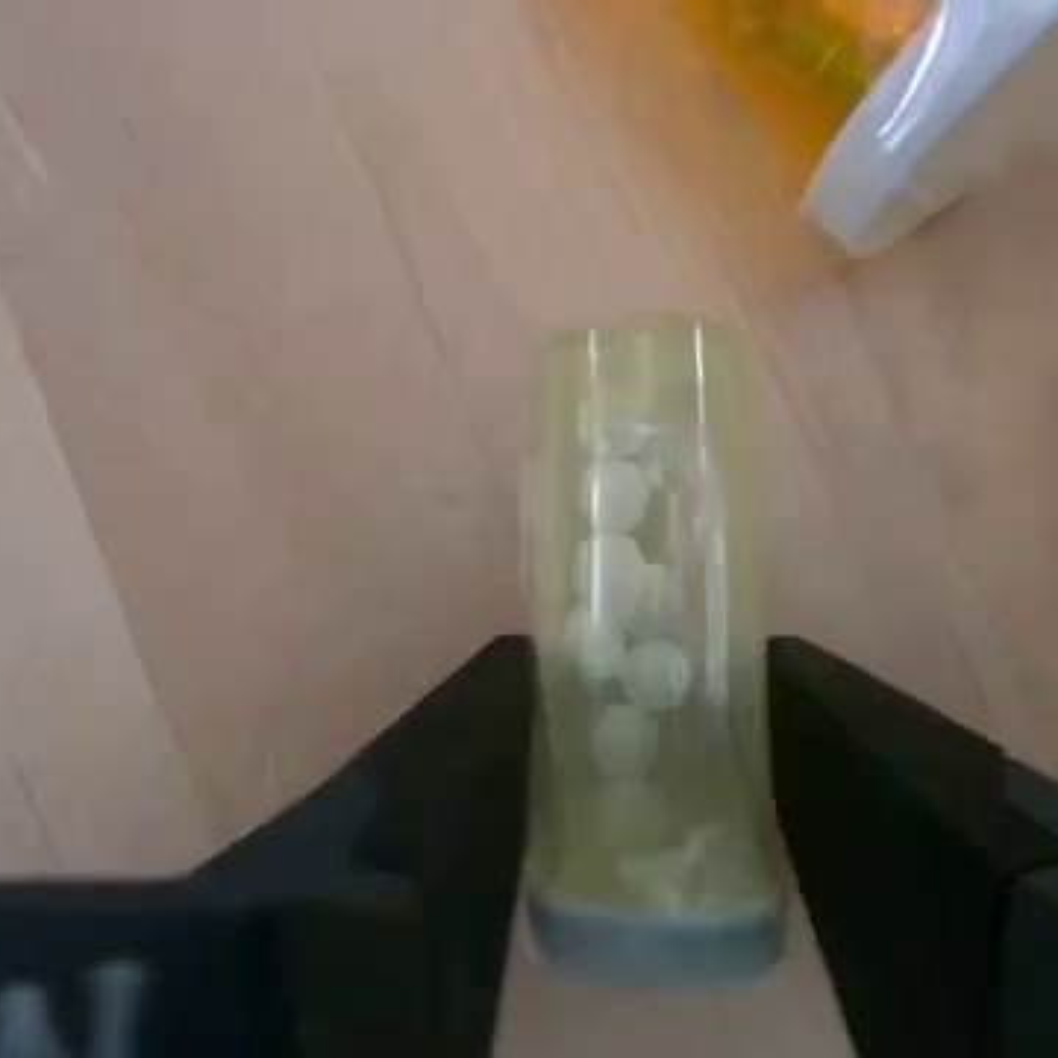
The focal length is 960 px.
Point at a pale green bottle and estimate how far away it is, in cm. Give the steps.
Pixel: (639, 621)
Opposite edges: (533, 648), (762, 648)
Size in the image = 762 − 533 = 229 px
Real size ≈ 2.4 cm
Distance = focal length × real size / size in the image = 960 × 2.4 / 229 = 10.1 cm
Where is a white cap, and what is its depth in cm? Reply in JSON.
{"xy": [889, 92], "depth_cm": 8.0}
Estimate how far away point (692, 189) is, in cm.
11.7
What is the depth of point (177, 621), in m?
0.114
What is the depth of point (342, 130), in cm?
11.8
